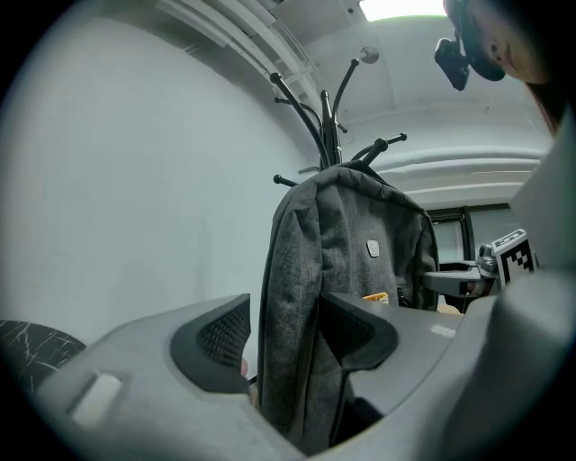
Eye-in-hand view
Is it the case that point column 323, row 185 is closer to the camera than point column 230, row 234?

Yes

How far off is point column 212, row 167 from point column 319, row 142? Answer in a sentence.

The distance is about 74.7 cm.

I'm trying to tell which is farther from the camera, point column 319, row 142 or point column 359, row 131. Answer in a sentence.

Point column 359, row 131, it's more distant.

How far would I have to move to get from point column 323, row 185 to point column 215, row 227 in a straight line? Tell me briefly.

Approximately 77.4 cm.

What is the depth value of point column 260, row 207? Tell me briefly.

Depth: 106.9 cm.

